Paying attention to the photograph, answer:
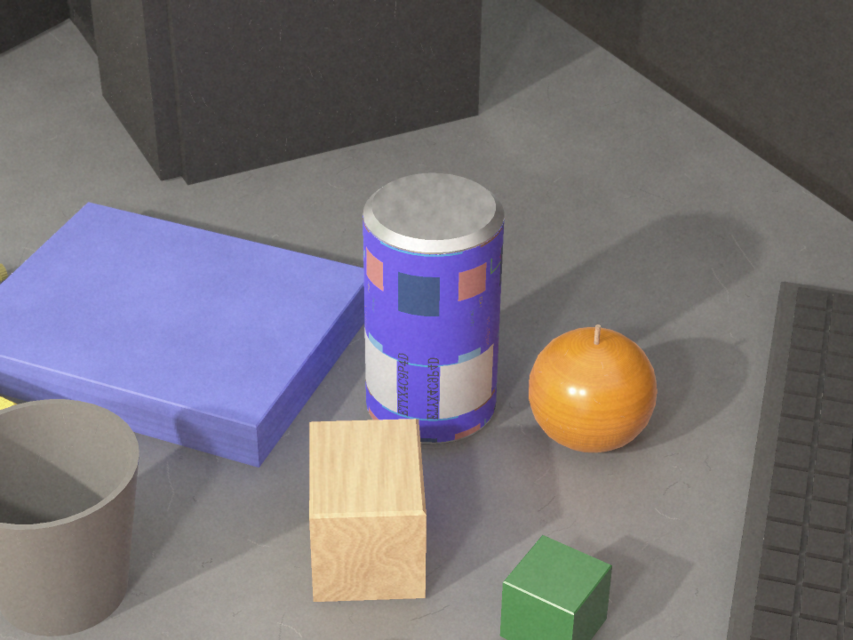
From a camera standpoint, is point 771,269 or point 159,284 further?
point 771,269

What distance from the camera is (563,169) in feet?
3.33

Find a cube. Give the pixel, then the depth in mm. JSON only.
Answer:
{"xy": [555, 595], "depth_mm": 674}

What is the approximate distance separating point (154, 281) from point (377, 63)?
230mm

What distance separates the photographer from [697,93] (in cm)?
114.6

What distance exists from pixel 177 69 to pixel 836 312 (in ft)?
1.32

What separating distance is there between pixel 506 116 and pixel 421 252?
35.8 centimetres

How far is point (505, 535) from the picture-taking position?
0.75 m

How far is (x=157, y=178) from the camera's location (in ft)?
3.28

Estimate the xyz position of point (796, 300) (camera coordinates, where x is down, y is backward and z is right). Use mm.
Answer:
(-11, -874, 200)

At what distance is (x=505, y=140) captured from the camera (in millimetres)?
1041

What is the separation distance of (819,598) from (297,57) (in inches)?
18.43

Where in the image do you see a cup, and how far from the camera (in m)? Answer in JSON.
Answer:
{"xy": [55, 484], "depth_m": 0.726}

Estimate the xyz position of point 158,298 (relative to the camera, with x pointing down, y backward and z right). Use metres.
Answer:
(-0.012, -0.853, -0.142)

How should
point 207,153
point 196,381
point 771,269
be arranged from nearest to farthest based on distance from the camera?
point 196,381 < point 771,269 < point 207,153

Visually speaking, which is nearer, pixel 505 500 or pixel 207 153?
pixel 505 500

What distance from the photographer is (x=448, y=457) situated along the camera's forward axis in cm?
79.5

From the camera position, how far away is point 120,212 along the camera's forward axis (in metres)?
0.92

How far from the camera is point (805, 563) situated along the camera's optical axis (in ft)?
2.35
